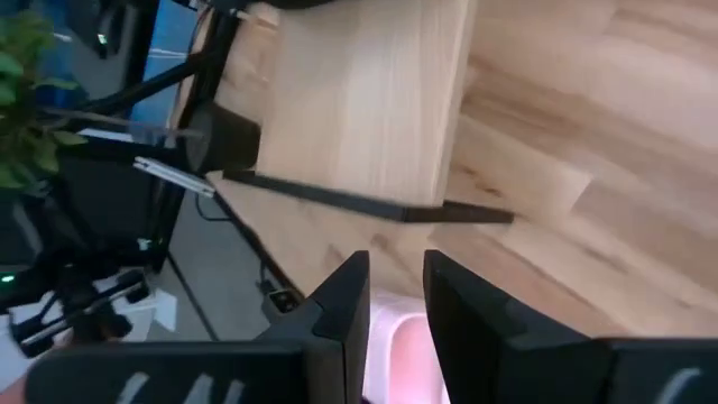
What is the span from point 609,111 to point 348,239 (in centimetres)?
31.2

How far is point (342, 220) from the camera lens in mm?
485

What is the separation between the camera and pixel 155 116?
85.6cm

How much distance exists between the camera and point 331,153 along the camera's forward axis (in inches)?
11.36

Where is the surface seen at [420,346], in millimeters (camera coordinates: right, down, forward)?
(50, 133, 342)

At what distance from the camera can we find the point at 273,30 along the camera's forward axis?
2.007ft

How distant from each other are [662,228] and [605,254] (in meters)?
0.042

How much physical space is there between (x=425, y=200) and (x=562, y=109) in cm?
17.7

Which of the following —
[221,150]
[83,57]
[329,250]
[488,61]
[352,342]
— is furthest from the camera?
[83,57]

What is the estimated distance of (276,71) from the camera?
339 millimetres

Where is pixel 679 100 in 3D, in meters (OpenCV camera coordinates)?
(0.229, -0.076, 0.265)

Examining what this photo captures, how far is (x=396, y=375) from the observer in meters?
0.330

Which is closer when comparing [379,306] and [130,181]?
[379,306]

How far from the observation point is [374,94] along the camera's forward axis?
262mm

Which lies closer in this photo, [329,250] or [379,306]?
[379,306]

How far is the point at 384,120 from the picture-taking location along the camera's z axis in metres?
0.255

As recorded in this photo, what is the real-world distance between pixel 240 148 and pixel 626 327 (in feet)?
1.755

